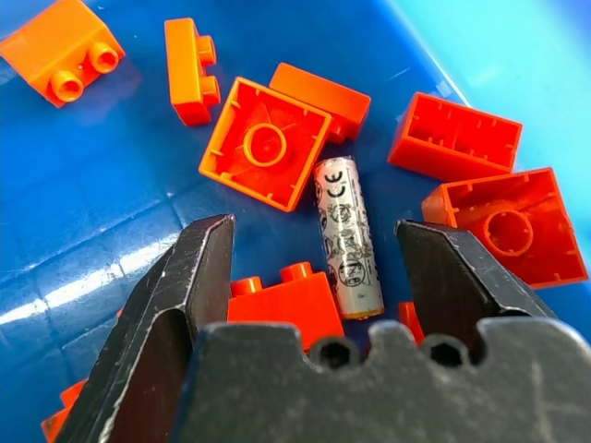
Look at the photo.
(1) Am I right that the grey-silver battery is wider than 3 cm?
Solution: no
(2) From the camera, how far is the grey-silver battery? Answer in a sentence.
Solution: The grey-silver battery sits about 12.2 cm away.
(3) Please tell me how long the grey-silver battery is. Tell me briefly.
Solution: Somewhere around 5.5 cm.
